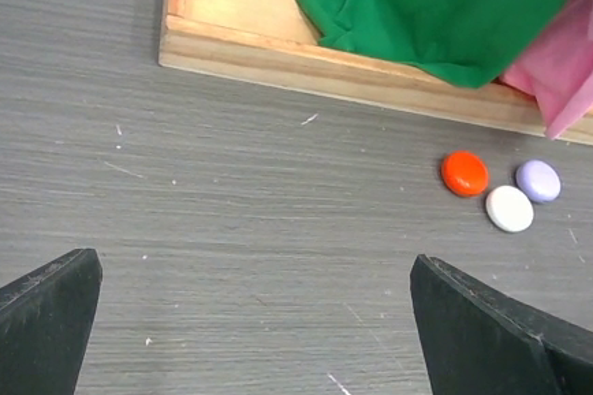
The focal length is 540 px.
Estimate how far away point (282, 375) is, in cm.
40.4
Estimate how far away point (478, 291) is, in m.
0.111
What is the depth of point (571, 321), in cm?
51.3
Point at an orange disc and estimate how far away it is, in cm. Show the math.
Pixel: (466, 172)
Edges: (465, 152), (465, 196)
Span in the image = 196 - 152 = 44 px
True span ≈ 4.7 cm
Distance = focal length · true span / span in the image = 540 · 4.7 / 44 = 57.7 cm
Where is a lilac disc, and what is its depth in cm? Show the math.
Pixel: (539, 179)
Edges: (522, 164), (555, 197)
Span in the image = √((555 - 522)² + (197 - 164)²) = 47 px
True span ≈ 4.8 cm
Distance = focal length · true span / span in the image = 540 · 4.8 / 47 = 55.1 cm
